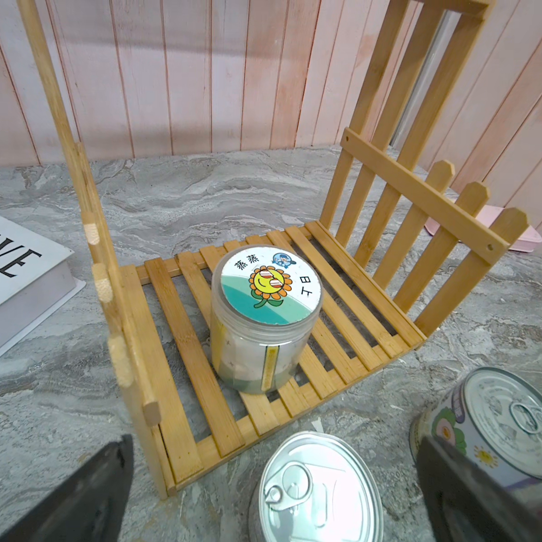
The sunflower-lidded jar at (264, 318) is at a depth of 19.6 centimeters.
With respect to the fingers, the white-labelled tin at (318, 488) is located on the right.
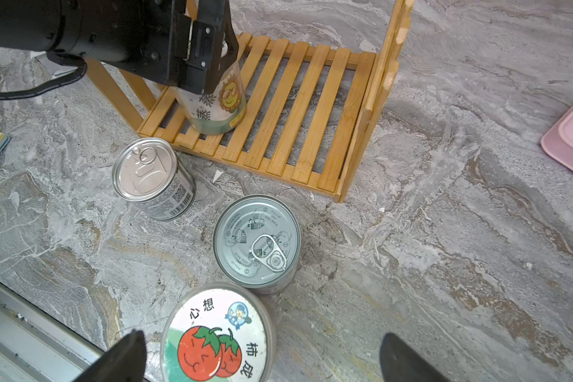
The sun jar at (216, 106) is at a depth of 29.0 centimeters.
With respect to the fingers, the sun jar at (216, 106) is located on the left.
